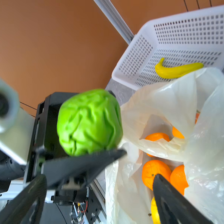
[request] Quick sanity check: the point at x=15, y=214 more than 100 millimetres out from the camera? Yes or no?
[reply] No
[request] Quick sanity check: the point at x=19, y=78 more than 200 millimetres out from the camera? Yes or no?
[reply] Yes
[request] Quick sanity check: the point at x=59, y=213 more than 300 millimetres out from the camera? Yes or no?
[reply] Yes
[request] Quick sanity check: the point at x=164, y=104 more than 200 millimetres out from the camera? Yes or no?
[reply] No
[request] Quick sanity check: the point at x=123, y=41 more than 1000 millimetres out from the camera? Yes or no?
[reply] No
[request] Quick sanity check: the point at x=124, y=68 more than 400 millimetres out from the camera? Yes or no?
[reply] Yes
